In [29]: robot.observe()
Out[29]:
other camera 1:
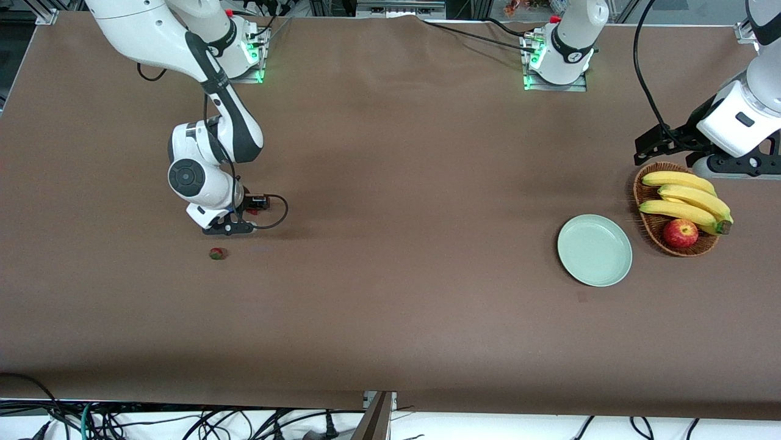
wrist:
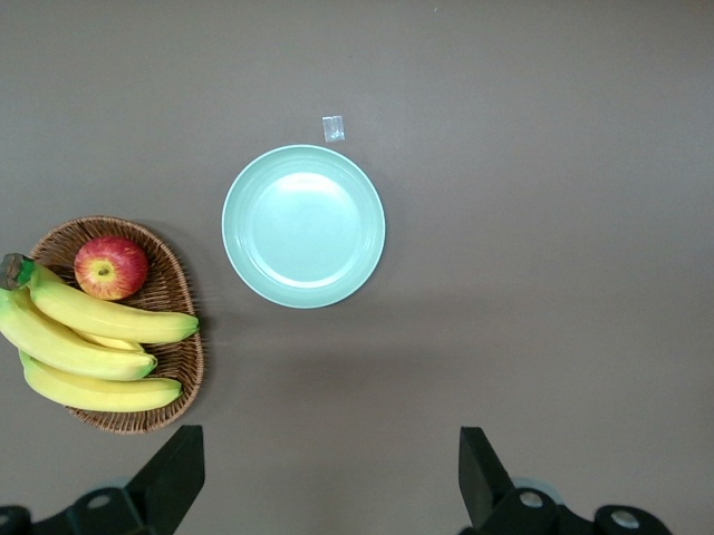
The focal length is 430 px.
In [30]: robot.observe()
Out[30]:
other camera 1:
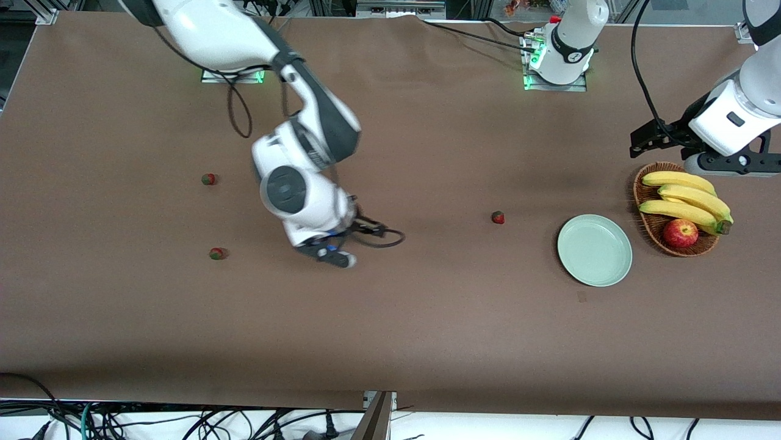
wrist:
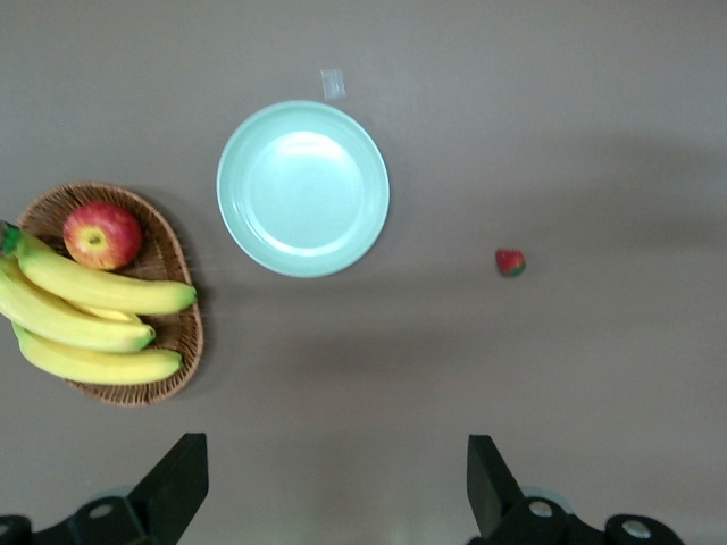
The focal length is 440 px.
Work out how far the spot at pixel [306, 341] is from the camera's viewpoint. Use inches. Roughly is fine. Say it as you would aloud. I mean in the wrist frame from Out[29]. twenty-two inches
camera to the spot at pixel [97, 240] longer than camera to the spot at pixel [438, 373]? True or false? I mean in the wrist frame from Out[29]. false
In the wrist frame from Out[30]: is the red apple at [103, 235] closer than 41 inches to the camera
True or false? true
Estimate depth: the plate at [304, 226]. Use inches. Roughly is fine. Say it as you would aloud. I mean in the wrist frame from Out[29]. twenty-one inches
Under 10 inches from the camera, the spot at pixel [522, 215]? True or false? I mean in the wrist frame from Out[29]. false
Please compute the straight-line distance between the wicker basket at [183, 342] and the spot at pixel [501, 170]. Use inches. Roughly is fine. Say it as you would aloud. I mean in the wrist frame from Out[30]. seventeen inches
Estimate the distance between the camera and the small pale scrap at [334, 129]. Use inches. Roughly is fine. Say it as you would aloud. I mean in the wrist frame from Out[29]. twenty-one inches
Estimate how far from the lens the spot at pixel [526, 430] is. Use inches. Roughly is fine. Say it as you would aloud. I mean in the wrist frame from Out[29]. twenty-three inches
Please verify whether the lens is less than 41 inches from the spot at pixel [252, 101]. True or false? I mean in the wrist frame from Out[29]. true
